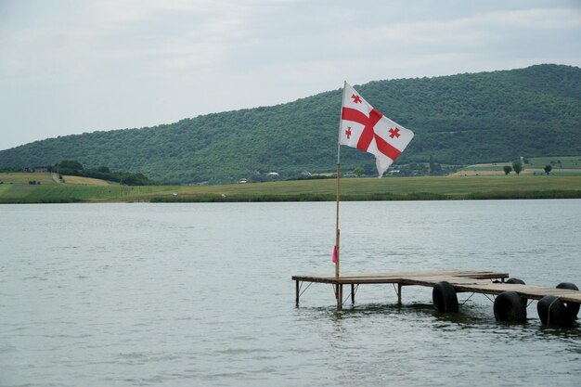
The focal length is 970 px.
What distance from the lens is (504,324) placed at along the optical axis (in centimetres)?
2712

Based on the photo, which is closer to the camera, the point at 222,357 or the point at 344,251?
the point at 222,357

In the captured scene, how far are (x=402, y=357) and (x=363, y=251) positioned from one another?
34402 mm

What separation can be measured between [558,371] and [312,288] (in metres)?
17.4

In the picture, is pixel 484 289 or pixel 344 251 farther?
pixel 344 251

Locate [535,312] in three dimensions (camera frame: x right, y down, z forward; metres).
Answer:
(7.43, 3.60, 29.48)

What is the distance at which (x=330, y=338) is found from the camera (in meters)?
25.7

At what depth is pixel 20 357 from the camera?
77.8 feet

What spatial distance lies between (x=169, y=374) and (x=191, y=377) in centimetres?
62

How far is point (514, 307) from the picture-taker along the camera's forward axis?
2723 cm

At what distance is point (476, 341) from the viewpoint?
2456cm

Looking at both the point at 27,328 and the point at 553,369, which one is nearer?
the point at 553,369

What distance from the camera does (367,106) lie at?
92.1ft

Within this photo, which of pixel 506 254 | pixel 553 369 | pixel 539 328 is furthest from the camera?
pixel 506 254

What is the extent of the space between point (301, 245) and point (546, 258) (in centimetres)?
2014

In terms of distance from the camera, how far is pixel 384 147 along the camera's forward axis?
90.2 ft

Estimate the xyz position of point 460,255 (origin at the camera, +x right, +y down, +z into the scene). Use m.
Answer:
(9.46, 3.45, 54.06)

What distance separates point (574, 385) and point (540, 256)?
3224 cm

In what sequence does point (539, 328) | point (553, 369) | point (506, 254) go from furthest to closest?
point (506, 254)
point (539, 328)
point (553, 369)

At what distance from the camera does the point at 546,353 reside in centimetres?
2283

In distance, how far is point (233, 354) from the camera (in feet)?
78.0

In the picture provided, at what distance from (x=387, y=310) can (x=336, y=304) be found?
224 centimetres

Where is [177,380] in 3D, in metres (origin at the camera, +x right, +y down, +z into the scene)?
(-2.42, 4.00, 20.88)
